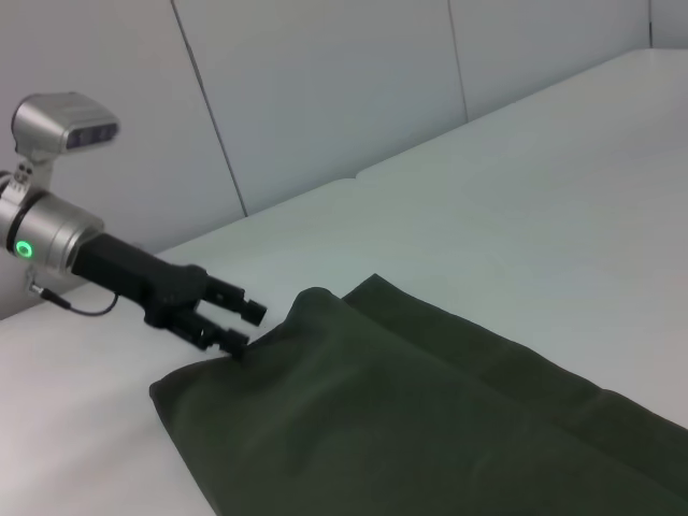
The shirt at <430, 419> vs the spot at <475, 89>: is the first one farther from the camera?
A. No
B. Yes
A
